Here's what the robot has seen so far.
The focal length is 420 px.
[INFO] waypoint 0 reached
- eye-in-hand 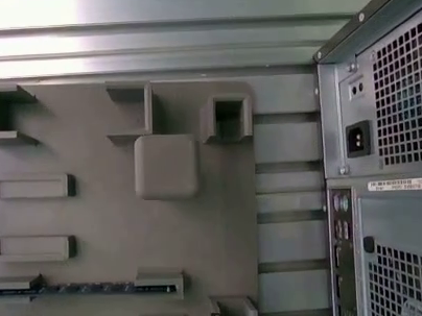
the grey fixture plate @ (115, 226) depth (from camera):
0.31 m
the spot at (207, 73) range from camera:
0.34 m
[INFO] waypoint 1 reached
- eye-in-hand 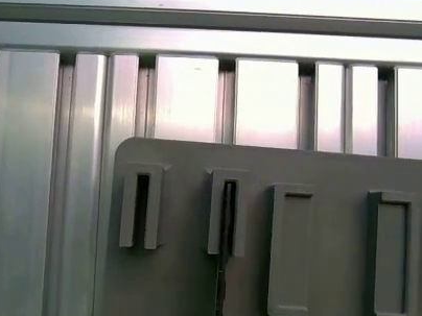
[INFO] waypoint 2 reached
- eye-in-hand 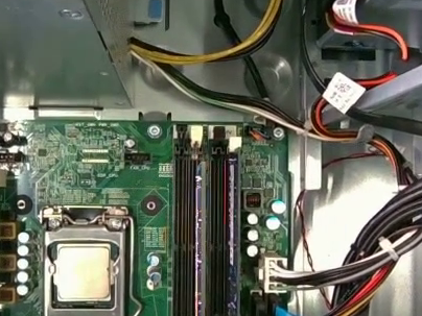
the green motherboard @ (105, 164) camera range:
0.24 m
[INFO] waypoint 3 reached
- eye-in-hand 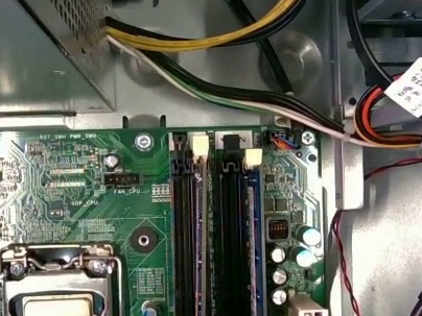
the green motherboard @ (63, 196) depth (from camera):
0.18 m
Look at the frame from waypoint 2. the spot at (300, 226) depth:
0.26 m
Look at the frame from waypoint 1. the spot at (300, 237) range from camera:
0.19 m
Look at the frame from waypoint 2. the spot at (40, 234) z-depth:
0.23 m
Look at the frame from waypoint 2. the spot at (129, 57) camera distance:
0.23 m
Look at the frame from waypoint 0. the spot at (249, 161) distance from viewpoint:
0.33 m
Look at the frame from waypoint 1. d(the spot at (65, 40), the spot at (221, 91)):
0.08 m
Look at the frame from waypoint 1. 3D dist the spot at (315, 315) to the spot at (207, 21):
0.15 m
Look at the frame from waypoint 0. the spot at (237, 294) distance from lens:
0.32 m
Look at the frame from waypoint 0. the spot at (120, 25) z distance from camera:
0.33 m
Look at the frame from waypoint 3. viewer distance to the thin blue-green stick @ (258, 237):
0.16 m
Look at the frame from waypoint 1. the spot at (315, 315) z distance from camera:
0.19 m
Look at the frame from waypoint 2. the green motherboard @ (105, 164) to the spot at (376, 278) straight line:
0.15 m
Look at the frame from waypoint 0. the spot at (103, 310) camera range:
0.31 m
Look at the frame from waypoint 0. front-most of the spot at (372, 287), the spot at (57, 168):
the spot at (372, 287)
